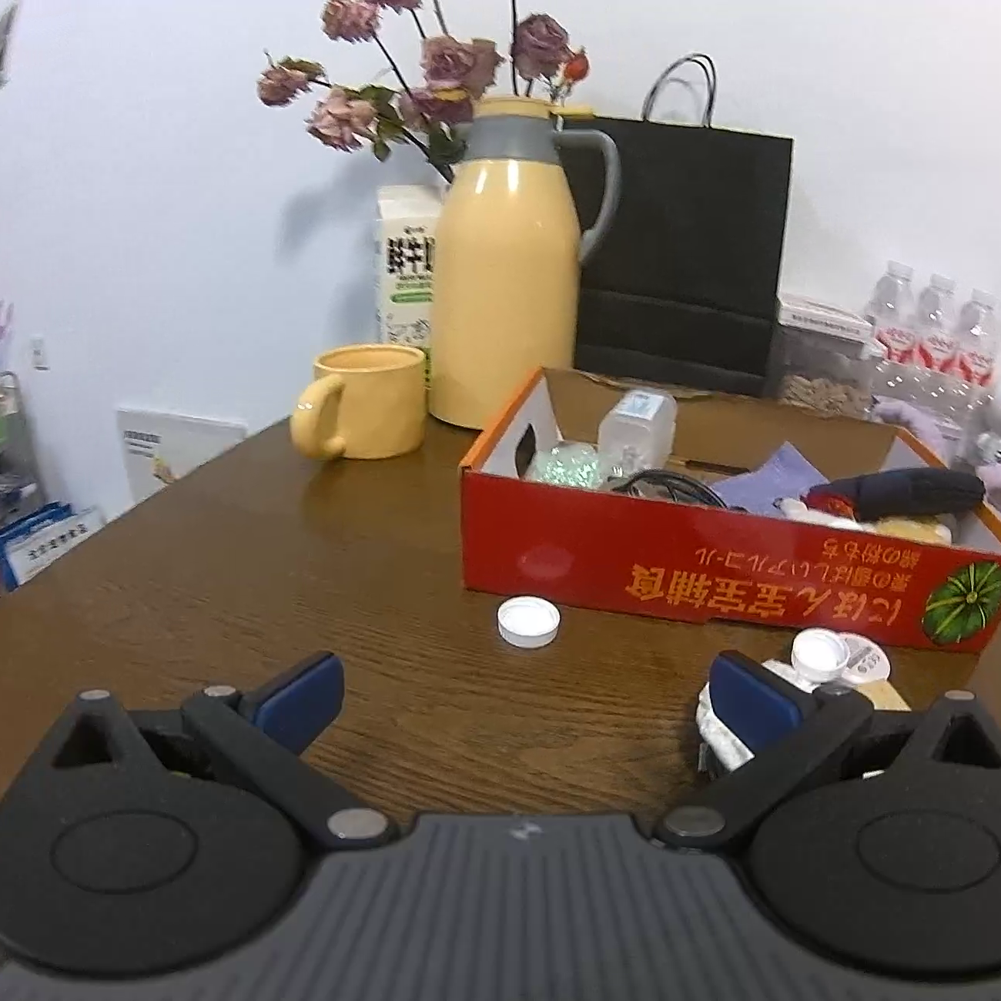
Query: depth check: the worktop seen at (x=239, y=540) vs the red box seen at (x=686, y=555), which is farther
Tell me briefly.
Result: The worktop is further away.
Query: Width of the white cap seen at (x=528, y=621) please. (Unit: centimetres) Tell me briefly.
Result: Looks like 3.0 centimeters.
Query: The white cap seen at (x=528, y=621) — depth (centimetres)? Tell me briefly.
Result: It's roughly 27.4 centimeters from the lens.
